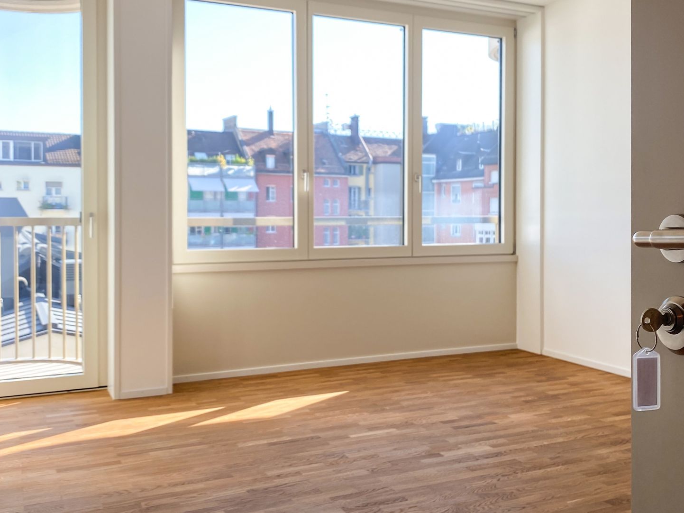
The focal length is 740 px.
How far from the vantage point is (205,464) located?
3093 millimetres

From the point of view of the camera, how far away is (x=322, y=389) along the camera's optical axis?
174 inches

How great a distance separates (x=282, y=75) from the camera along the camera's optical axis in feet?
16.1

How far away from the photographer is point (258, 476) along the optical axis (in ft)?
9.62

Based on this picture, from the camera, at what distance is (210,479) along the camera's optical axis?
2.91 meters

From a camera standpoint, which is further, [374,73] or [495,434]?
[374,73]

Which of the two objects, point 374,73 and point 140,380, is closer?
point 140,380

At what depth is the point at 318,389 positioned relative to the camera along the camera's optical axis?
4.44 meters

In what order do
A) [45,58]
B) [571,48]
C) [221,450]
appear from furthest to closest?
[571,48], [45,58], [221,450]

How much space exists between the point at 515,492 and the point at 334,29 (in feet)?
11.3

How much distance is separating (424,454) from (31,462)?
1.65 metres

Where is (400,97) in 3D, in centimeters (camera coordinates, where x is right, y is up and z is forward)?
(42, 114, 531)

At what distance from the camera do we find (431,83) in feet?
17.7

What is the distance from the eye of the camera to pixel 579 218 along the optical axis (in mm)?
5039

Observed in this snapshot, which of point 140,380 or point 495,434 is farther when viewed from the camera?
point 140,380

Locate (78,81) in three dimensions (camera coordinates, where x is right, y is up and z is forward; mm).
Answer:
(-1509, 1003, 4306)

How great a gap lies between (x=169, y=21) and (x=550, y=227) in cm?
296

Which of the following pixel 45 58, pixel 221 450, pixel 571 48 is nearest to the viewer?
pixel 221 450

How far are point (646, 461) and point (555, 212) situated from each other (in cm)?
455

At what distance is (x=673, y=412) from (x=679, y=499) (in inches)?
4.1

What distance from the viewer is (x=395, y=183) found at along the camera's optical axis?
5346mm

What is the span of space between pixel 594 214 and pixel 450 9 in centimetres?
181

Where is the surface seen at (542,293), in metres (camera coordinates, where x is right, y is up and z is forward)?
(1.49, -0.28, 5.46)
